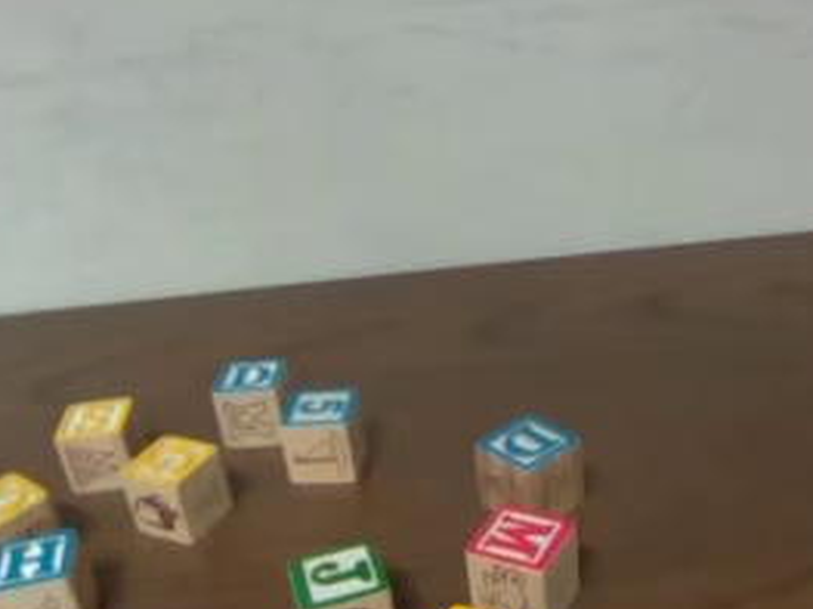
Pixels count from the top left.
1. How far is the small pale wooden cube seen at [174, 477] from where the picture was taken in inches?
15.6 inches
2. Check whether the width of the small pale wooden cube seen at [174, 477] is under 1 inch.
no
